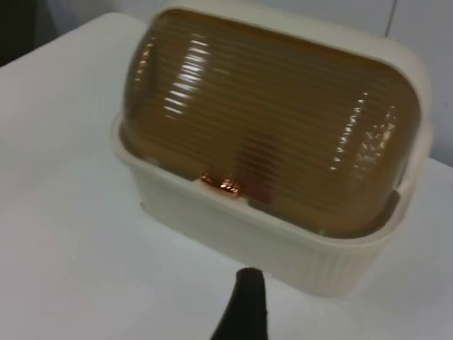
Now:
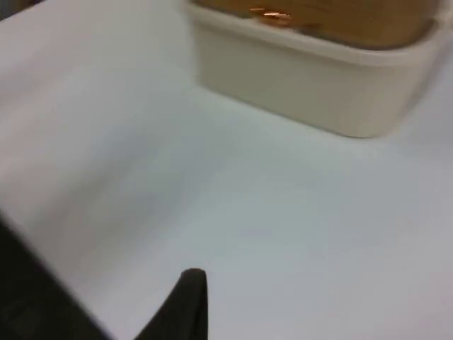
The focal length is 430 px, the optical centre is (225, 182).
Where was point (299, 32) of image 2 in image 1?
[249, 205]
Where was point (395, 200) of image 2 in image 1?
out of view
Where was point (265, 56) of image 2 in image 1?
[213, 218]
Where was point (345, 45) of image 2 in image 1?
[298, 227]
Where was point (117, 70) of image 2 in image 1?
[48, 190]
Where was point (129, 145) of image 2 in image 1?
[60, 299]
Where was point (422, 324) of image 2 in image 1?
out of view
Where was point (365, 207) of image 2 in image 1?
out of view
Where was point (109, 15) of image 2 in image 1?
[40, 113]
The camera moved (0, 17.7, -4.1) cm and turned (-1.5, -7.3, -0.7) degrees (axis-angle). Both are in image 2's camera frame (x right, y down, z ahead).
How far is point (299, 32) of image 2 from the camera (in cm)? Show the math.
Same point in image 1: (249, 205)
Lens distortion: small
Corrected for the turn = (249, 205) rotated by (1.5, 7.3, 0.7) degrees = (304, 195)
Parallax in y = 195 - 32 = 163 px
Pixels from centre = 195 - 182 = 13 px
Depth = (focal length * move down - pixels from centre * move ahead) / parallax = (430 * 17.7 - 13 * (-4.1)) / 163 = (7611 - (-53.3)) / 163 = 7664.3 / 163 = 47.0 cm
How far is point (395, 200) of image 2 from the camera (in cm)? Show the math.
Same point in image 1: out of view, so can't triangulate
Estimated depth: about 48.4 cm
